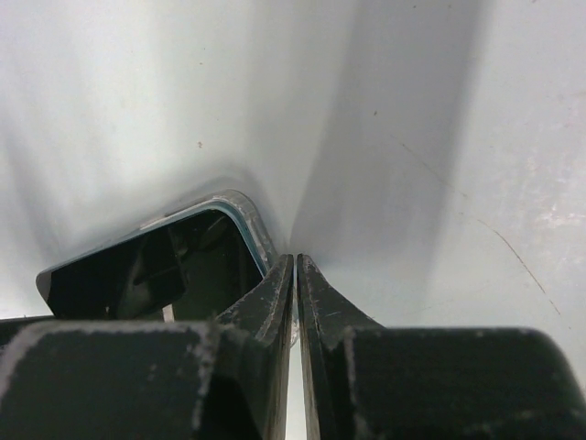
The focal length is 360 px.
Does point x=509, y=124 or point x=57, y=96 sit farther from the camera?
(1) point x=57, y=96 (2) point x=509, y=124
1
Point x=33, y=138 farther than point x=156, y=186 by? In inches, please.
1.2 inches
Is point x=112, y=234 at a shallower depth than point x=255, y=172?
(1) Yes (2) No
2
Tell me the distance from the camera to point x=411, y=37.
(1) 4.5 inches (2) 9.9 inches
1
Between point x=255, y=172 and point x=57, y=96, how far is it?
(1) 10.5 inches (2) 2.4 inches (3) 5.1 inches
3
